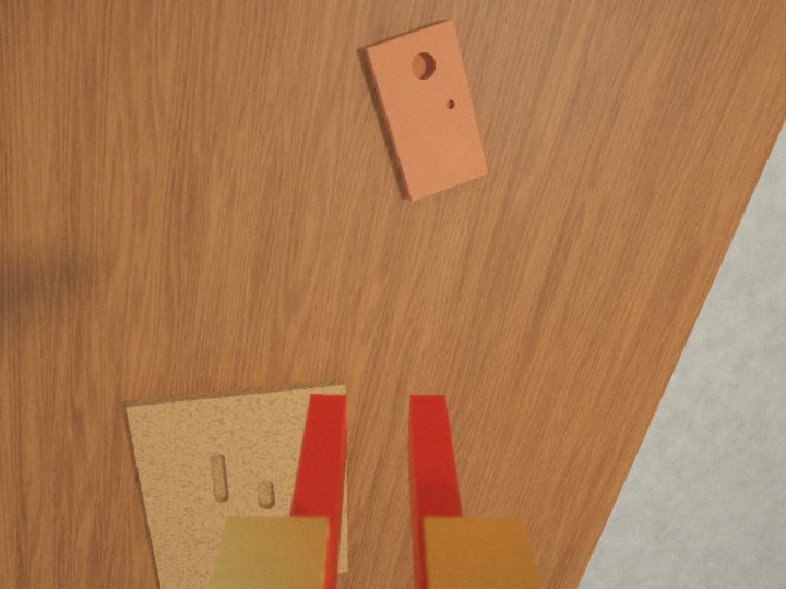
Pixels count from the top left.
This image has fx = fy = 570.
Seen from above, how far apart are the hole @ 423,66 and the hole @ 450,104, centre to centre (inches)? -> 1 inch.
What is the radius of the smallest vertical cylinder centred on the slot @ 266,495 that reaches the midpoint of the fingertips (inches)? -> 9 inches.
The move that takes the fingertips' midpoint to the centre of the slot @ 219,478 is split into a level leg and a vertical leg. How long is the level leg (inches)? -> 8 inches.
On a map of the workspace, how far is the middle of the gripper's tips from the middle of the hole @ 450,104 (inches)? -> 4 inches.
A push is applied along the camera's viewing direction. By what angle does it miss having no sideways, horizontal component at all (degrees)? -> 27°.
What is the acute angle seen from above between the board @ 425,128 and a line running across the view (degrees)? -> 73°.
